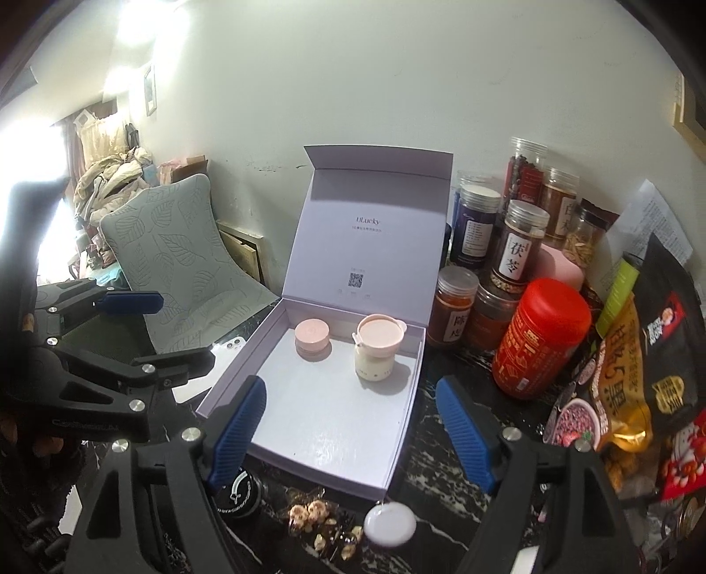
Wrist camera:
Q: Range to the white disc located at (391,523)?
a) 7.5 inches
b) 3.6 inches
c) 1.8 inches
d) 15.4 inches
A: a
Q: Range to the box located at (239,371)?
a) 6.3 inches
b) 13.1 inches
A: b
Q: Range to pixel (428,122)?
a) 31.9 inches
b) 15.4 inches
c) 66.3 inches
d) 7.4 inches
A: b
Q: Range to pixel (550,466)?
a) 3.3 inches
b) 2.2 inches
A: b
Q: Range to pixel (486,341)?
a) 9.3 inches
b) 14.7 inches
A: b
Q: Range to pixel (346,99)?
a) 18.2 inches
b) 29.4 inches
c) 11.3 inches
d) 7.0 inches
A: a
